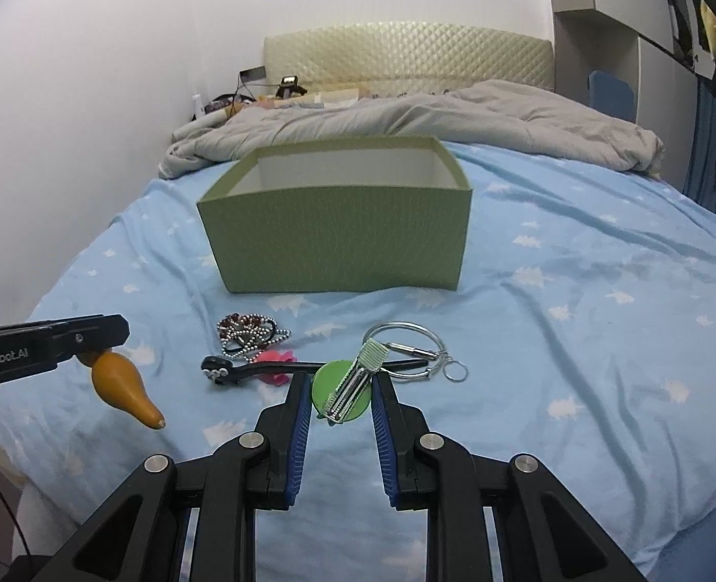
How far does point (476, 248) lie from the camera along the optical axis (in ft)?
1.13

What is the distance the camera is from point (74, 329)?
110mm

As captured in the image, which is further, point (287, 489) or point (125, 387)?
point (125, 387)

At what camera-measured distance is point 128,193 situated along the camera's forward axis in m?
1.04

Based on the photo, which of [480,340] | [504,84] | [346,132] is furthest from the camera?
[504,84]

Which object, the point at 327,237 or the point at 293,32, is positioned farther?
the point at 293,32

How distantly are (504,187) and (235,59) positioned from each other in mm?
1871

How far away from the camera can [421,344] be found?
24.5cm

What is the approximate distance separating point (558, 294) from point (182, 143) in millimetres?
943

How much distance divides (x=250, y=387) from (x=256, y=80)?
77.91 inches

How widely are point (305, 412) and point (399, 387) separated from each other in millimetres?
128

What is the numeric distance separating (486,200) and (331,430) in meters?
0.41

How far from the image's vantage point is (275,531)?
138 mm

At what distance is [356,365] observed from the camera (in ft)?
0.39

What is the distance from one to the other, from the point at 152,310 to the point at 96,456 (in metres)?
0.18

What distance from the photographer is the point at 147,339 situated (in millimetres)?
262

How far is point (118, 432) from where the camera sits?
0.18m

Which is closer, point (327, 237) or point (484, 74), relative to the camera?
point (327, 237)

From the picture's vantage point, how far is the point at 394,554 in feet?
0.42

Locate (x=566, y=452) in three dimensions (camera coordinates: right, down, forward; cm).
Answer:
(14.1, 10.5, 15.5)

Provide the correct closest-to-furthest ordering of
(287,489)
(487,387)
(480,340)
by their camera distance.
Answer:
(287,489) → (487,387) → (480,340)

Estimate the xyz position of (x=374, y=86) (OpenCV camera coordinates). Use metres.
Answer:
(0.110, -1.148, 1.502)

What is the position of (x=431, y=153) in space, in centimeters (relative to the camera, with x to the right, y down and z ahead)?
(9.5, -17.5, 36.6)
